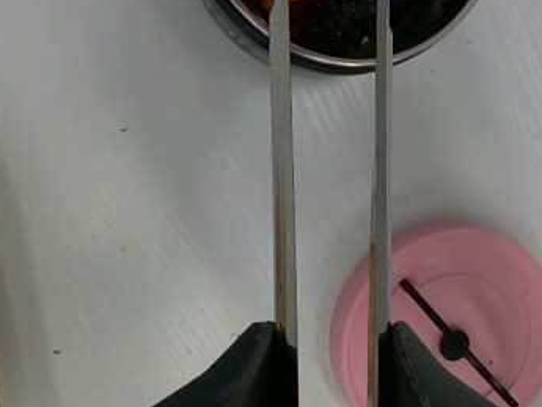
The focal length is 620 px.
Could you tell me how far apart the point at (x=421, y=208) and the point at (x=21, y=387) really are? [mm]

approximately 212 mm

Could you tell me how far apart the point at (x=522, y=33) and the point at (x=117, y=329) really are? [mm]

approximately 248 mm

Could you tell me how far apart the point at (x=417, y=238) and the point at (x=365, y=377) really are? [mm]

approximately 75 mm

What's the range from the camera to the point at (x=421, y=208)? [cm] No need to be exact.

approximately 31 cm

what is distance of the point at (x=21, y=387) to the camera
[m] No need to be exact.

approximately 0.29 m

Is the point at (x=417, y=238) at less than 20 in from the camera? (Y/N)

Y

